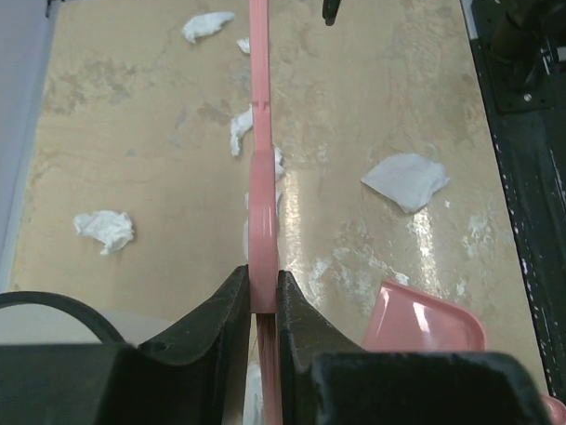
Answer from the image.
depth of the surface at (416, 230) 46.2 centimeters
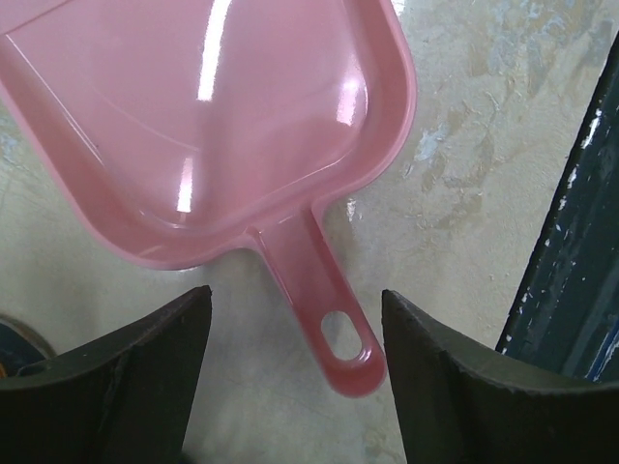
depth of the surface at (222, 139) 16.5 centimeters
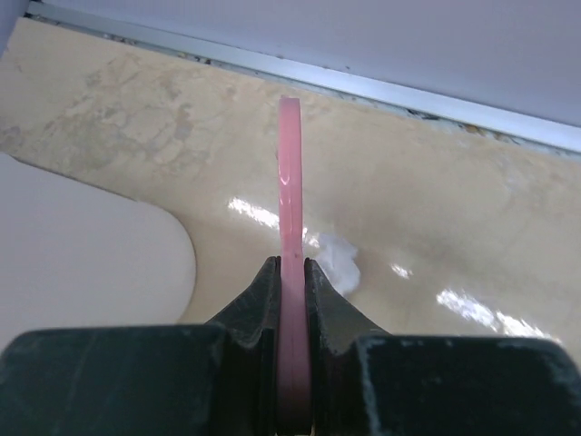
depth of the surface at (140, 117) 45.6 centimeters
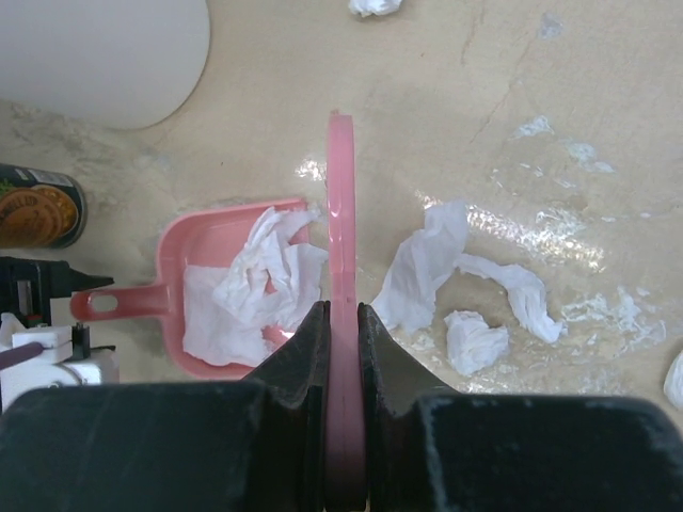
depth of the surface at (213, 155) 36.3 centimeters
